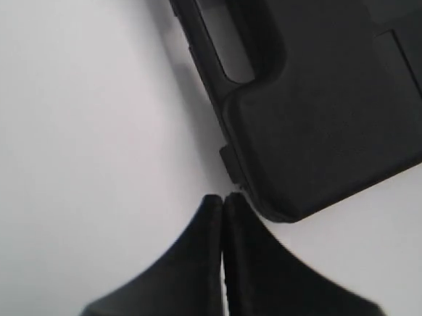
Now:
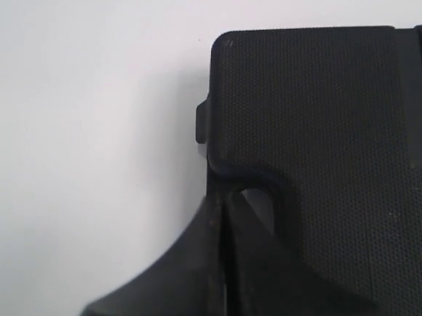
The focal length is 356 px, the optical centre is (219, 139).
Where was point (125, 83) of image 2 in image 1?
out of view
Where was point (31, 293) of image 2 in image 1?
out of view
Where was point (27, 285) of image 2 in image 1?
out of view
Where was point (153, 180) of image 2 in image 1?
out of view
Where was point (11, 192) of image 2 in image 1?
out of view
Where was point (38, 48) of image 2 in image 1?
out of view
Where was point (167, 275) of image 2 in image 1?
on the gripper
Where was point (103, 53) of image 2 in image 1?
out of view
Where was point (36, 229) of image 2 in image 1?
out of view
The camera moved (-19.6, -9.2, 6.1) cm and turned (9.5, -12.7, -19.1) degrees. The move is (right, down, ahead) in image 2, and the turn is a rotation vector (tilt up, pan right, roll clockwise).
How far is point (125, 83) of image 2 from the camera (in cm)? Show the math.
Match in image 1: out of view, so can't triangulate
Depth ≈ 26.6 cm
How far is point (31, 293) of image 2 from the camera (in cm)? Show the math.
Match in image 1: out of view, so can't triangulate
Depth ≈ 23.5 cm
